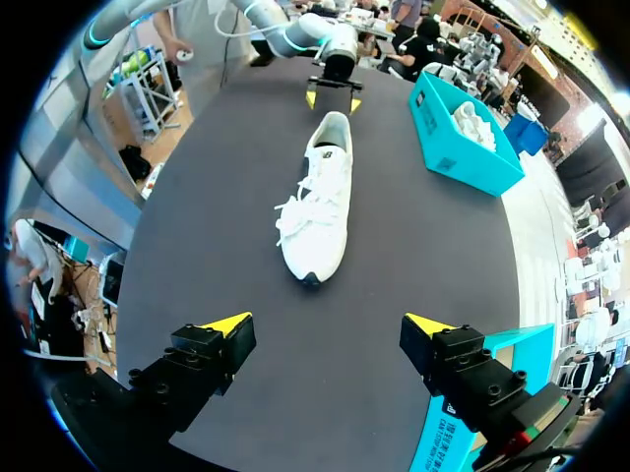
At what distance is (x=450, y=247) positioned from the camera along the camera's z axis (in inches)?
15.59

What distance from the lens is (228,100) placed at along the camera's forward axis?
45.9 cm

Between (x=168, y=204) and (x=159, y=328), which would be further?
(x=168, y=204)

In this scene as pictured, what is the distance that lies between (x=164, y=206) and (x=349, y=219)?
0.384 m

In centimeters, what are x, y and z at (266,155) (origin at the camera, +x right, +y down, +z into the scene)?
(-13.3, -18.4, 40.1)

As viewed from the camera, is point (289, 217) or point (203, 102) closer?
point (289, 217)

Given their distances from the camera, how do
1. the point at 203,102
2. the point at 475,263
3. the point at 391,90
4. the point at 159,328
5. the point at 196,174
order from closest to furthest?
the point at 159,328
the point at 196,174
the point at 475,263
the point at 391,90
the point at 203,102

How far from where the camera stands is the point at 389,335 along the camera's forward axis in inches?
12.45

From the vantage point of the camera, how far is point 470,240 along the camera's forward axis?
1.356ft

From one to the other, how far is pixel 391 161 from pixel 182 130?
1881mm

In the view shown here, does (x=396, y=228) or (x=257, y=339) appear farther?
(x=396, y=228)

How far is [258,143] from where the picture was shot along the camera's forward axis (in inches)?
16.20

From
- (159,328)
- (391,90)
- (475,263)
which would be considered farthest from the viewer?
(391,90)

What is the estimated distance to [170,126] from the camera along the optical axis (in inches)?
50.47

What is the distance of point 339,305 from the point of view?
0.323m

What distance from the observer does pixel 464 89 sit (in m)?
2.350

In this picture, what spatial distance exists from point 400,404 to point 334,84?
0.705 meters

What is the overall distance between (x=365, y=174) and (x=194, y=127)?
471 mm

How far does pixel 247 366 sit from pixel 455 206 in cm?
55.1

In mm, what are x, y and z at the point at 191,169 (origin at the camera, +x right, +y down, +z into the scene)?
(-303, -160, 365)

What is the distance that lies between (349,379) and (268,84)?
31.74 inches

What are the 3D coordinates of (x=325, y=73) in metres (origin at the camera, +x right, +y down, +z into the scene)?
(-0.009, -0.416, 0.385)

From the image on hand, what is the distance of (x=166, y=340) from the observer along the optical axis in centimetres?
24.8
